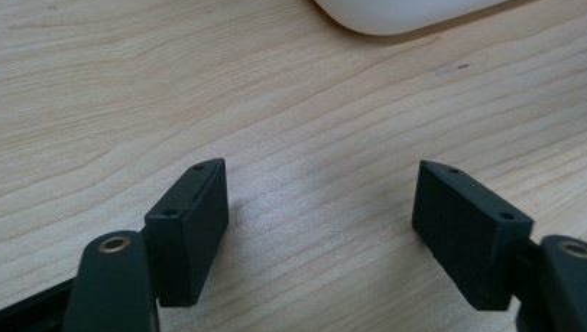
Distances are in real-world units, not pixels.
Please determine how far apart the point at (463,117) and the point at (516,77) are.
around 3.8cm
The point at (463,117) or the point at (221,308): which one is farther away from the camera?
the point at (463,117)
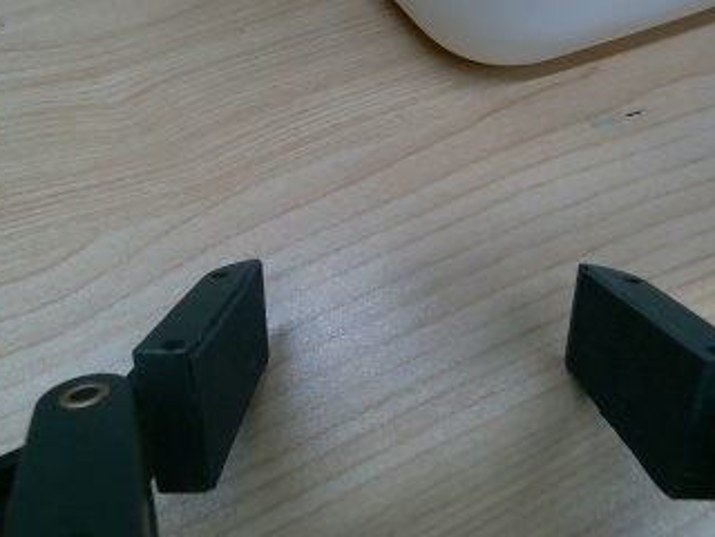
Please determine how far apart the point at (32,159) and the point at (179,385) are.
around 10.7cm
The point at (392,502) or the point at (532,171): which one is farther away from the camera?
the point at (532,171)
